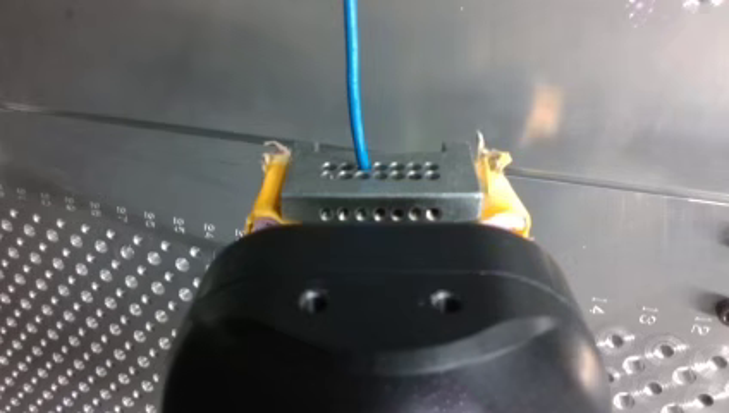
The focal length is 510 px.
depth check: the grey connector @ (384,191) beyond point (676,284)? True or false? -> false
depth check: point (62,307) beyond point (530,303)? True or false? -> true
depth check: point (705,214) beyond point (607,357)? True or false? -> false
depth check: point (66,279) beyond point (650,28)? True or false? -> true
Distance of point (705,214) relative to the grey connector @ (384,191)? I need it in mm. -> 149
